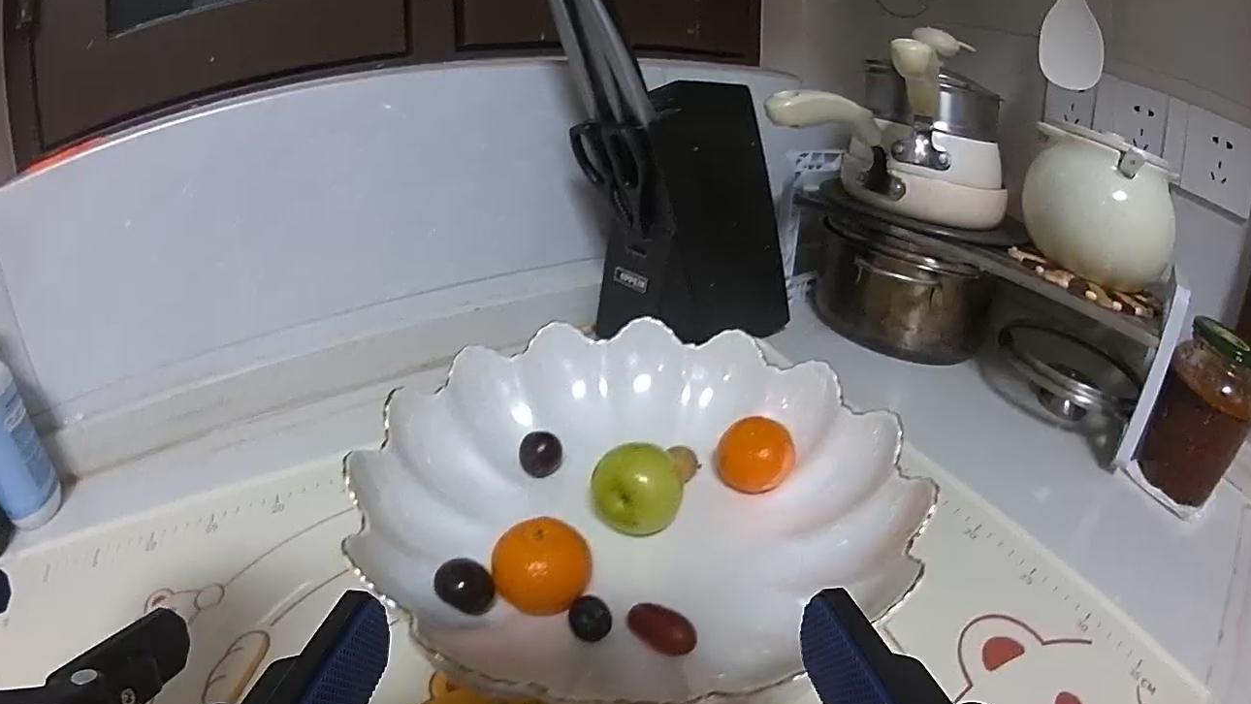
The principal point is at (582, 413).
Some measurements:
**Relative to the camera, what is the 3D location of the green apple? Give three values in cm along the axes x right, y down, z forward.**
2.1, 2.6, 29.8

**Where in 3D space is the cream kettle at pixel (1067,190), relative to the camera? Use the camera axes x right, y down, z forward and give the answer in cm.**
39.5, -20.0, 35.2

